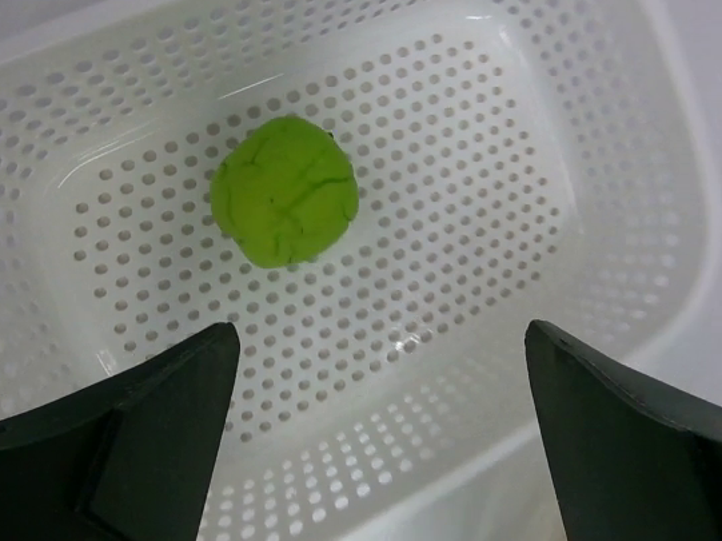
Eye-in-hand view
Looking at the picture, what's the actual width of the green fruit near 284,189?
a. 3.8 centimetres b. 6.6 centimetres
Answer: b. 6.6 centimetres
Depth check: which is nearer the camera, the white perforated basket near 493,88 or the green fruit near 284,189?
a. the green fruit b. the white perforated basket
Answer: a. the green fruit
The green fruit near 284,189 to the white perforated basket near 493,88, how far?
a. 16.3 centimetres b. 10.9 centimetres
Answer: a. 16.3 centimetres
